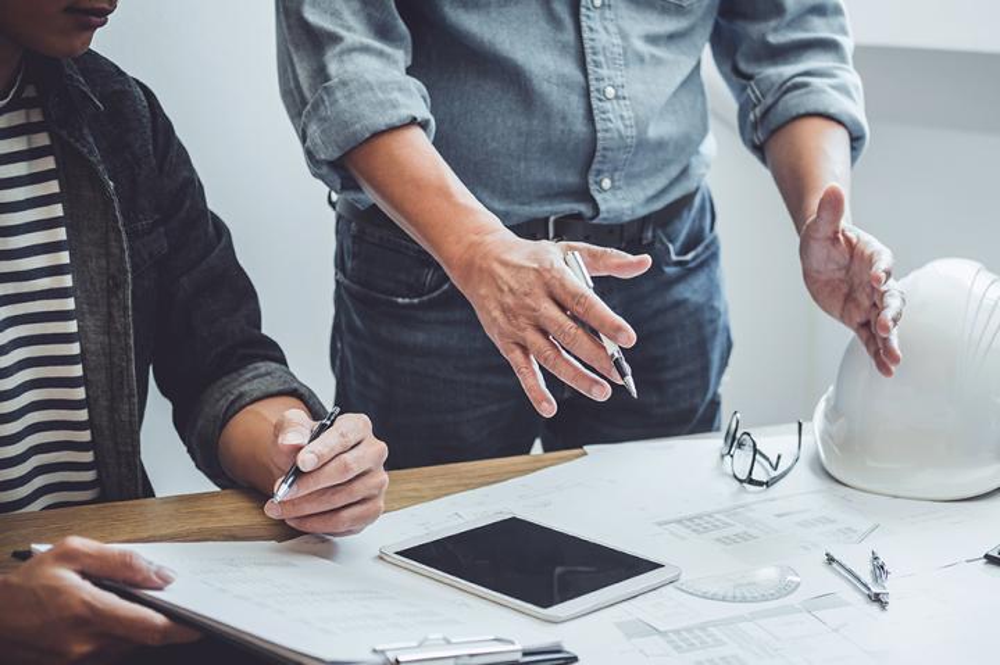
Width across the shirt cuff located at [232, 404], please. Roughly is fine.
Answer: Roughly 0.1 metres.
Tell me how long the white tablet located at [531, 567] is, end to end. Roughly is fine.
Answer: Roughly 0.2 metres.
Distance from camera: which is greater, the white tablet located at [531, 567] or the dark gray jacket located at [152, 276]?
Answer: The dark gray jacket.
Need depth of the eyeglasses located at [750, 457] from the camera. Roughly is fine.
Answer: Roughly 1.7 metres.
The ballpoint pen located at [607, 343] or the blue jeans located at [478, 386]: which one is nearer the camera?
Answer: The ballpoint pen.
